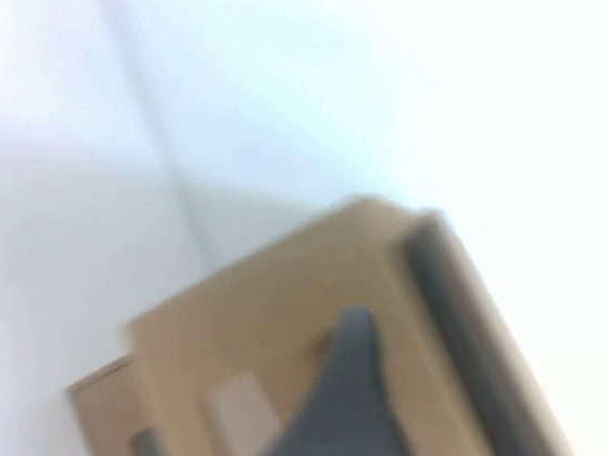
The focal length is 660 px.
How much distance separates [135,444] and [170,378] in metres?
0.202

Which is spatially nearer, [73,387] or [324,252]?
[324,252]

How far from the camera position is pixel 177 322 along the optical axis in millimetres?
287

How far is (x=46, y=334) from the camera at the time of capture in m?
0.480

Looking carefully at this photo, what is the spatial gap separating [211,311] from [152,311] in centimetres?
2.9

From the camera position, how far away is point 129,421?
1.521 ft

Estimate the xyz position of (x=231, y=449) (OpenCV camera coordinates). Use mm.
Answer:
(-30, 93, 278)

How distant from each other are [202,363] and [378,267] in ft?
0.285

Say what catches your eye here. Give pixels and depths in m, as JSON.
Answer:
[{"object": "box", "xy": [244, 315], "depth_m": 0.277}]

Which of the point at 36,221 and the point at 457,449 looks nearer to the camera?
the point at 457,449

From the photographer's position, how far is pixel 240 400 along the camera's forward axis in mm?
278

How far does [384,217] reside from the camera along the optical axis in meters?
0.291

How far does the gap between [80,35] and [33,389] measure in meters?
0.368

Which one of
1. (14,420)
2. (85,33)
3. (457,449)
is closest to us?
(457,449)

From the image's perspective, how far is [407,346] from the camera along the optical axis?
0.256m

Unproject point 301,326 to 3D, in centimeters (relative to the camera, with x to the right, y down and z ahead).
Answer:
(-0.1, 4.0, 26.9)

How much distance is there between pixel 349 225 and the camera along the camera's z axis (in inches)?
10.40

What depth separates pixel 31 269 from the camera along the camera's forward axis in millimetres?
498
